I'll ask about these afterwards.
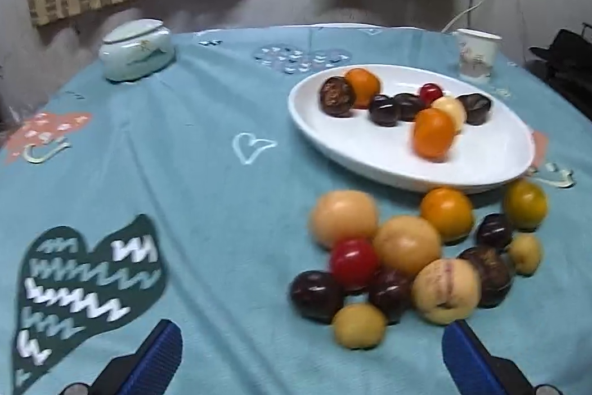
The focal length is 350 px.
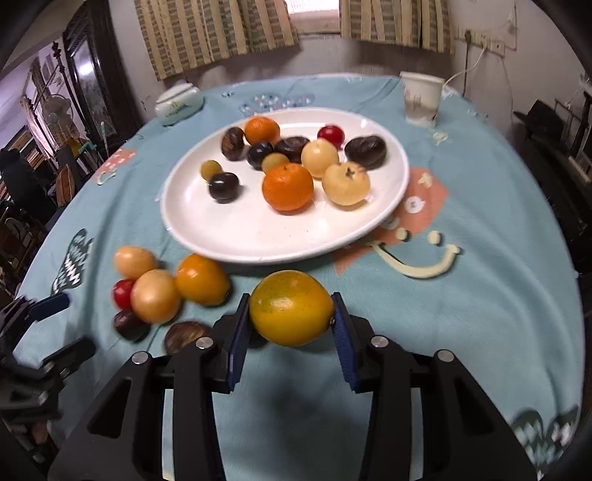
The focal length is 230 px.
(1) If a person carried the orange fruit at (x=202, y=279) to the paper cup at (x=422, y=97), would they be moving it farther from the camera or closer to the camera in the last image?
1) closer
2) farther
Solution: 2
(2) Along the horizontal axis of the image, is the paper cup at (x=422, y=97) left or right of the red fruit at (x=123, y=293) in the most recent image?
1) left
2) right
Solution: 2
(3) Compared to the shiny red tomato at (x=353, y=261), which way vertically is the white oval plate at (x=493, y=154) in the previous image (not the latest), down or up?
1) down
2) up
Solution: 2
